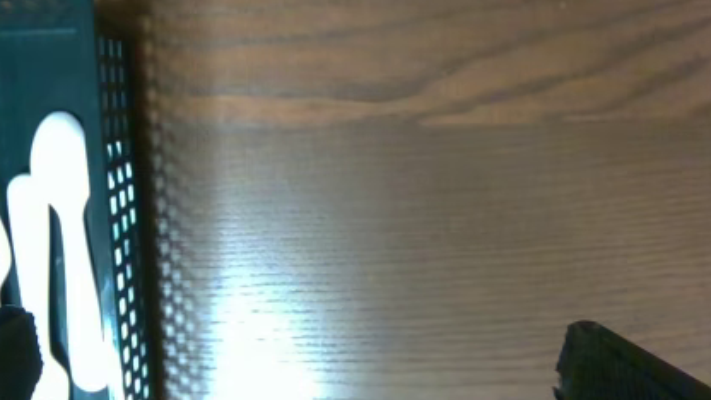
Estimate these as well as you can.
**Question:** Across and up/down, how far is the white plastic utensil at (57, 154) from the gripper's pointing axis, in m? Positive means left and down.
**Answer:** (0.129, 0.053)

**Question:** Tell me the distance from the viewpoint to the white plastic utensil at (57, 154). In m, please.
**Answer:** 0.299

